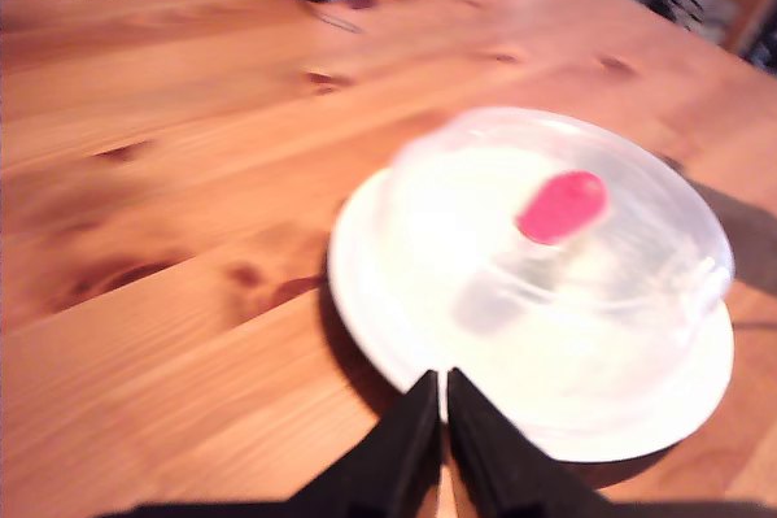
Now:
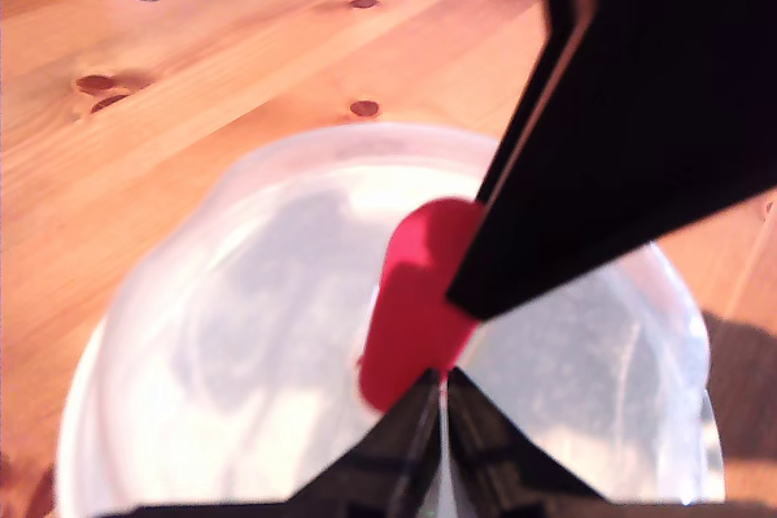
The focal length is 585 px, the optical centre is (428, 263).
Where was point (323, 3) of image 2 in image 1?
[474, 53]
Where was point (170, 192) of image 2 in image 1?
[360, 152]
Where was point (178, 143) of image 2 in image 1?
[367, 124]
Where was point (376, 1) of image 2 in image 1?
[512, 58]
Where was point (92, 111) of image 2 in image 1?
[313, 94]
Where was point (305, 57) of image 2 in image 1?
[457, 86]
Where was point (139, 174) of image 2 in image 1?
[341, 138]
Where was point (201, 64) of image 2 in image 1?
[386, 78]
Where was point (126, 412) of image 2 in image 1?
[336, 258]
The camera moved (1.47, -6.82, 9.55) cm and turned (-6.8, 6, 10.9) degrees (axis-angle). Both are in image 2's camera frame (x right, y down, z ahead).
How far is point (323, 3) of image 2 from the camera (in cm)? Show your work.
Match in image 1: (474, 53)
Lens distortion: small
With the camera's turn undone = (474, 53) rotated by (6.8, -6, -10.9) degrees = (364, -28)
Parallax in x = 364 − 323 = 41 px
Pixels from centre = 364 − 428 = -64 px
Depth = (focal length × move right − pixels from centre × move ahead) ÷ parallax = (585 × 1.47 − (-64) × 9.55) ÷ 41 = (859.95 − (-611.2)) ÷ 41 = 1471.15 ÷ 41 = 35.9 cm
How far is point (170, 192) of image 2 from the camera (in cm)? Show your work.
Match in image 1: (360, 152)
Lens distortion: small
With the camera's turn undone = (360, 152) rotated by (6.8, -6, -10.9) degrees = (267, 97)
Parallax in x = 267 − 170 = 97 px
Pixels from centre = 267 − 428 = -161 px
Depth = (focal length × move right − pixels from centre × move ahead) ÷ parallax = (585 × 1.47 − (-161) × 9.55) ÷ 97 = (859.95 − (-1537.55)) ÷ 97 = 2397.5 ÷ 97 = 24.7 cm
